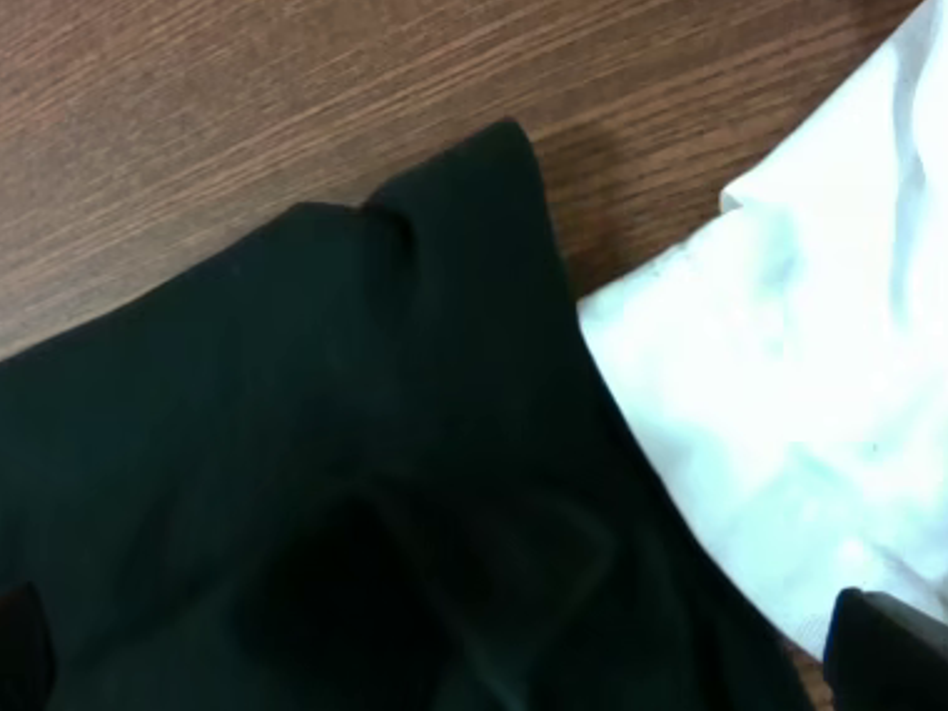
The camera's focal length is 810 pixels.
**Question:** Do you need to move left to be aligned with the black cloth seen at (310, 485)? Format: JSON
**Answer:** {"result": true}

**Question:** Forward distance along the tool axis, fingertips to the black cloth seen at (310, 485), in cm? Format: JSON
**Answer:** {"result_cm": 6.8}

